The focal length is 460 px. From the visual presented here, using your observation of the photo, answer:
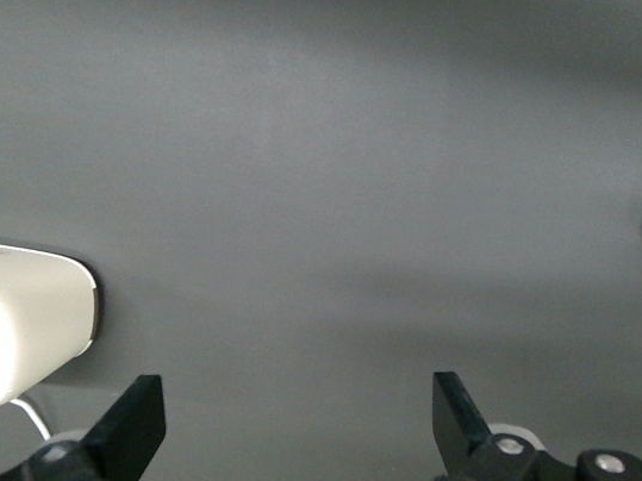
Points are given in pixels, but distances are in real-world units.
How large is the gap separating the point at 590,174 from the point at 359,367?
36.9 cm

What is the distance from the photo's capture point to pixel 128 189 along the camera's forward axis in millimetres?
574

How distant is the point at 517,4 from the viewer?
0.511 meters

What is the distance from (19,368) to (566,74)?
2.190 feet

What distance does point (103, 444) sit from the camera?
0.117 meters

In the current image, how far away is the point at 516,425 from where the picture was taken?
1.968 ft

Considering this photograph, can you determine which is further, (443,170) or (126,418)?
(443,170)

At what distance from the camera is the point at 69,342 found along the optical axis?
54.3cm

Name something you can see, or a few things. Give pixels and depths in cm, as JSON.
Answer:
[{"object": "white appliance", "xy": [4, 320], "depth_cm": 44.1}]

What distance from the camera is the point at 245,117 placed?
551 millimetres

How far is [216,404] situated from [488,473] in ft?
1.887

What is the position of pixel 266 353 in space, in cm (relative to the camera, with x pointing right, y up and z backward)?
(-7.1, -14.5, -60.2)

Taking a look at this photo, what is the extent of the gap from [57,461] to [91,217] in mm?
535

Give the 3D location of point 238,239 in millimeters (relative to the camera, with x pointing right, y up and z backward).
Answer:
(-102, 1, -578)

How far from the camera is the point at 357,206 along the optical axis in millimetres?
562

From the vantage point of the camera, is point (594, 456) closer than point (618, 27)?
Yes

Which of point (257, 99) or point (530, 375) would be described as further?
point (530, 375)

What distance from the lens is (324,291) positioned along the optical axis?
58.3 cm
